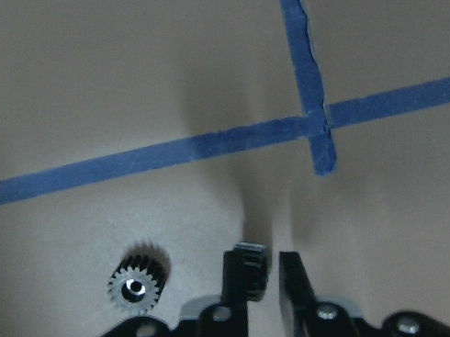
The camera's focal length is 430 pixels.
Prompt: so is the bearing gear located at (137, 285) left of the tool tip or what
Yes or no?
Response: Yes

